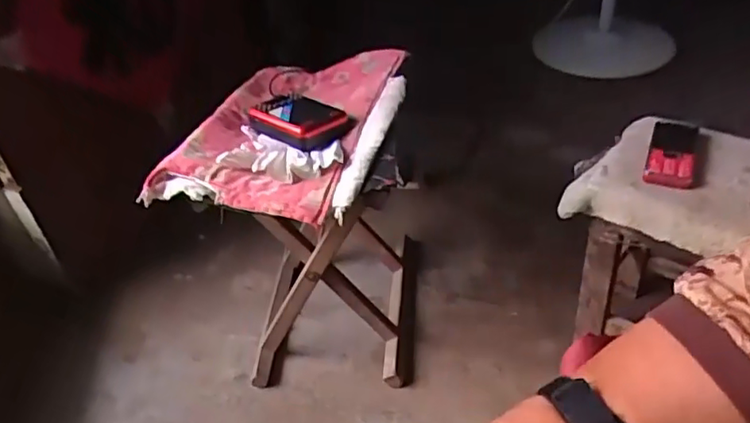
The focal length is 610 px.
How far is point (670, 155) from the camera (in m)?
0.722
